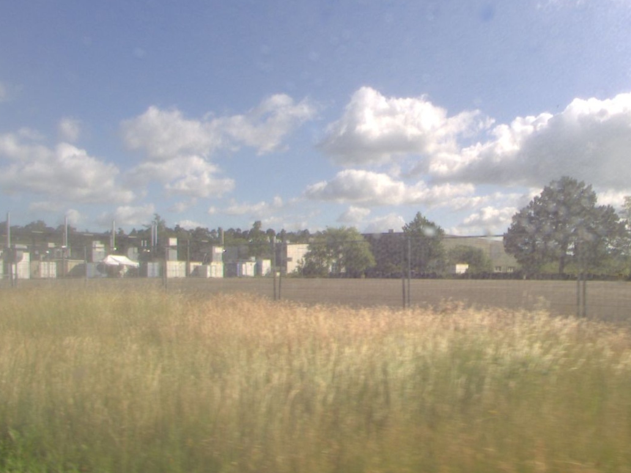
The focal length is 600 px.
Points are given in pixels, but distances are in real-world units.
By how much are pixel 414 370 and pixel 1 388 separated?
4060 millimetres

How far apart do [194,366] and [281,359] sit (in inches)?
37.4

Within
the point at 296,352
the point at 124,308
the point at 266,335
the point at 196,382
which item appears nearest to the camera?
the point at 196,382

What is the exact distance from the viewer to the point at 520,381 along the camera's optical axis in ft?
15.4

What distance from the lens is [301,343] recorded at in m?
7.69

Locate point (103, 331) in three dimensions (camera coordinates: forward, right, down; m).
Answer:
(8.96, -3.03, 1.33)

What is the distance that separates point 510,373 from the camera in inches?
204

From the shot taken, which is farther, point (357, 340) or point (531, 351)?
point (357, 340)

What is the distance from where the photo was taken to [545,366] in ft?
16.7

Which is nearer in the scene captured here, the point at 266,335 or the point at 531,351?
the point at 531,351

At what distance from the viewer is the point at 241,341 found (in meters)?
7.52

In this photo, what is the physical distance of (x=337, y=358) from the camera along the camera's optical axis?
688cm

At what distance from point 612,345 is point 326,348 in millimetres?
3335

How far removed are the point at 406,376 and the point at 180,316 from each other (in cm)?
534

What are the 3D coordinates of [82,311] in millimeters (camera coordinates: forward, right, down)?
(10702, -3942, 1257)

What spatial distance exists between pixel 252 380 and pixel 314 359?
82 centimetres

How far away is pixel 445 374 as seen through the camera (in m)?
5.38

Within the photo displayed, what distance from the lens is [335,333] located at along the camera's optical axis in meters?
7.55

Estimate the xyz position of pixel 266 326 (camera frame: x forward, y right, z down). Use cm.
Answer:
(873, -70, 126)

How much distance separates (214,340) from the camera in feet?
26.7

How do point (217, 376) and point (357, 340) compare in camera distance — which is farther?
point (357, 340)

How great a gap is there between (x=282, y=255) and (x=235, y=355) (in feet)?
25.2

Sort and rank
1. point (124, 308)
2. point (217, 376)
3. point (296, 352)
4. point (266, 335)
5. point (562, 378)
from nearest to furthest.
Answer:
point (562, 378) < point (217, 376) < point (296, 352) < point (266, 335) < point (124, 308)
